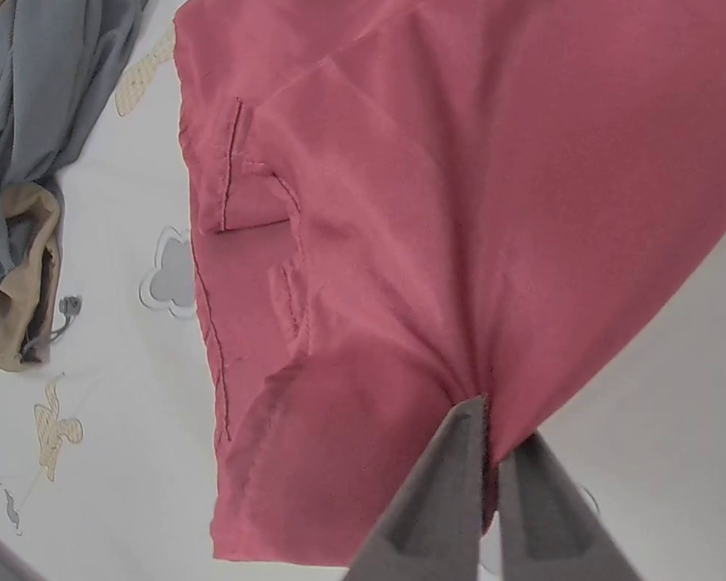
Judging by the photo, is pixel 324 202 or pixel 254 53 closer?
pixel 324 202

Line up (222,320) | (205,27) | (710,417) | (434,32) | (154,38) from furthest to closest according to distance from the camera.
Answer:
1. (154,38)
2. (205,27)
3. (222,320)
4. (434,32)
5. (710,417)

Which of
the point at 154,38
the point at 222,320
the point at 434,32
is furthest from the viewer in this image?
the point at 154,38

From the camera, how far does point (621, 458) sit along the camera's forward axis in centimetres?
9.5

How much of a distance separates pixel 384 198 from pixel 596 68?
0.085 metres

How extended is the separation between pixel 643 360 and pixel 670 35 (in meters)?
0.113

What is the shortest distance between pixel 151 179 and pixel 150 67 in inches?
4.41

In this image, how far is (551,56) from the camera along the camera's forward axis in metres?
0.105

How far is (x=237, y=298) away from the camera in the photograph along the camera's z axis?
15.4cm

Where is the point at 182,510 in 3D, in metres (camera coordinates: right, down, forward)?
(-0.087, 0.102, 0.171)

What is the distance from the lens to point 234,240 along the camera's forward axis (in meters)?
0.160

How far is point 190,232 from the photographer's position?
176mm

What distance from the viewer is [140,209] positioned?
0.214m

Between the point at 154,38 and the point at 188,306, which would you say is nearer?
the point at 188,306

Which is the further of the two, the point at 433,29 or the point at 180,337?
the point at 180,337

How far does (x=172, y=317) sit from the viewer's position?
0.608 feet

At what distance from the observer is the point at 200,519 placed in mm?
165

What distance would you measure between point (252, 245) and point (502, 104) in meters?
0.107

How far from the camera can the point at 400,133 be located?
0.380 ft

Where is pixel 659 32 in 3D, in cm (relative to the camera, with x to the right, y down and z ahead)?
(9.9, -8.9, 8.6)

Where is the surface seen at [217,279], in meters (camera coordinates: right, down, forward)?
(-0.059, -0.003, 0.160)

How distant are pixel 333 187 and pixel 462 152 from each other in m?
0.043

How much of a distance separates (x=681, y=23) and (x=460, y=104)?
0.089 meters
